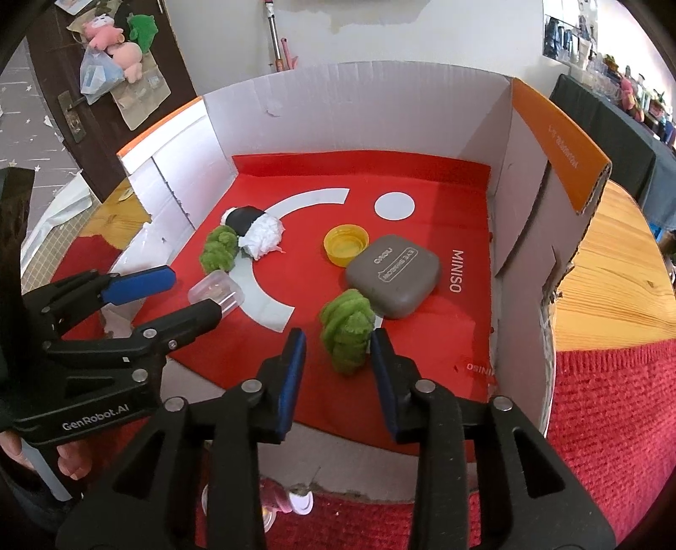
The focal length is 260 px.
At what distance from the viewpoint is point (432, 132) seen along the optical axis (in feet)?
0.558

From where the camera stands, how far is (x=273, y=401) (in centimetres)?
6.9

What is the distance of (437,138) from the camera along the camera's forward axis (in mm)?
172

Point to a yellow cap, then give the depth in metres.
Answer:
[345,245], 0.179 metres

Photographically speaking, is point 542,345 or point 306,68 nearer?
point 542,345

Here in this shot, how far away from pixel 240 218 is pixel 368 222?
0.327ft

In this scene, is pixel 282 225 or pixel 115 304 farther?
pixel 282 225

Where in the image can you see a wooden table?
(612, 270)

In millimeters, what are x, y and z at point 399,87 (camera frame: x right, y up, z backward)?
(47, 132, -152)

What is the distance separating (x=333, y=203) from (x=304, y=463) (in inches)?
7.46

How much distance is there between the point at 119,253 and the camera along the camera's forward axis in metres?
0.250

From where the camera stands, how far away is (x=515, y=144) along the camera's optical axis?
0.127 metres

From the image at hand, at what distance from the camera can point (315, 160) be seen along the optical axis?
0.226m

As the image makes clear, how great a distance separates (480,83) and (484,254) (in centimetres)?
12.1

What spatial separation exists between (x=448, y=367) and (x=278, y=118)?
23.1cm

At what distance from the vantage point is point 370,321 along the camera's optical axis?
12.0cm

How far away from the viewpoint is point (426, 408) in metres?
0.066

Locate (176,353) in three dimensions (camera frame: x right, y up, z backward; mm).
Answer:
(-110, -58, -149)

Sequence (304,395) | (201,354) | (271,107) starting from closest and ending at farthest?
(304,395)
(201,354)
(271,107)

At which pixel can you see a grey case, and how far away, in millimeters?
[390, 275], 142 millimeters
